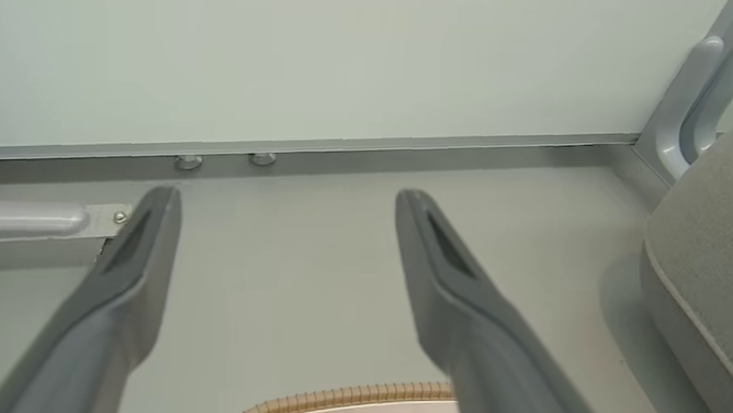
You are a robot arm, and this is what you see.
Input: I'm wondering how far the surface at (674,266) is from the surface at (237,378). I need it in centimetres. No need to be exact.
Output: Estimated: 44 cm.
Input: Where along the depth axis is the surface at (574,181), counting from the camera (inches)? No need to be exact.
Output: 33 in from the camera.
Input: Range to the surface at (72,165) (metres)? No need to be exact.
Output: It's 0.67 m away.
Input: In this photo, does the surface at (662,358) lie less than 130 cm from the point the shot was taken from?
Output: Yes.
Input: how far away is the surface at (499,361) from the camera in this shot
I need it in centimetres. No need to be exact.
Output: Close to 8 cm.
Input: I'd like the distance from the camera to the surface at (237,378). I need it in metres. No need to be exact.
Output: I'd estimate 0.53 m.
